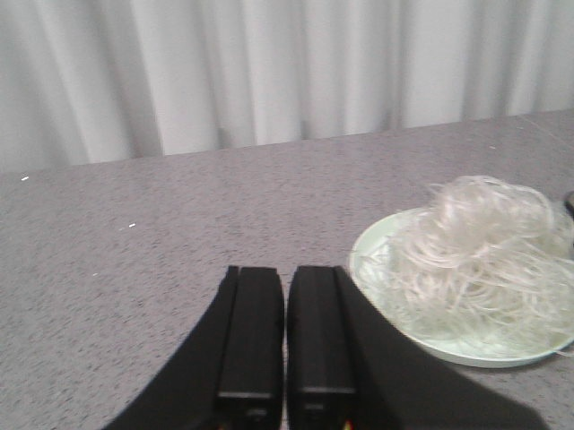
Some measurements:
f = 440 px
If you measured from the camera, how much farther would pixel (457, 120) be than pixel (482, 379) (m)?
0.377m more distance.
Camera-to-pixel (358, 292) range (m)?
Estimated at 0.099m.
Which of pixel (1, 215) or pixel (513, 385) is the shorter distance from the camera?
The closer one is pixel (513, 385).
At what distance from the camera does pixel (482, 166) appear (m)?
It's 0.558m away.
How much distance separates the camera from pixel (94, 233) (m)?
It's about 0.493m away.
